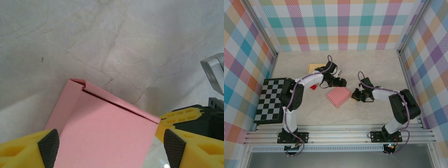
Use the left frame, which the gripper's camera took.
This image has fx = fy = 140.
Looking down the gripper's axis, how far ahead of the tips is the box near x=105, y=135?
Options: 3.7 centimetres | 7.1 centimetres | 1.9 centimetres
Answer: 1.9 centimetres
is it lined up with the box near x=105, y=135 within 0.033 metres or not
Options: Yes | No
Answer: Yes
